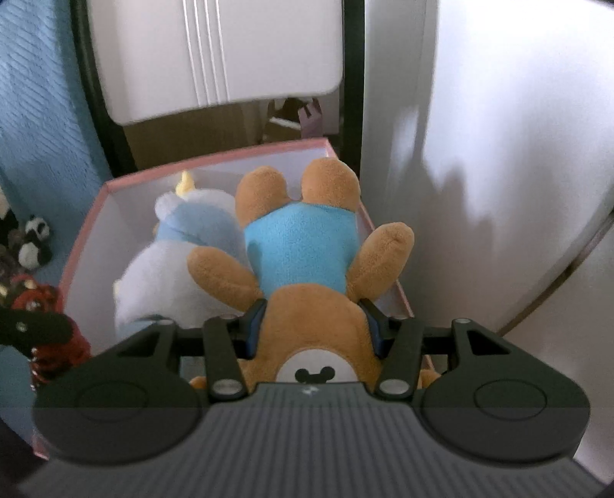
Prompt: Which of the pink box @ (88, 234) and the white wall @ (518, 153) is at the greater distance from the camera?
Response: The pink box

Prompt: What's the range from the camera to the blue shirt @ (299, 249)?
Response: 12.8 cm

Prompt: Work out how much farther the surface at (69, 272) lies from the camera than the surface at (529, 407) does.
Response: 15.6 cm

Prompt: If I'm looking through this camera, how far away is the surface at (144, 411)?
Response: 4.4 cm

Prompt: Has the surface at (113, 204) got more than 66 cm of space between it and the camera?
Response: No

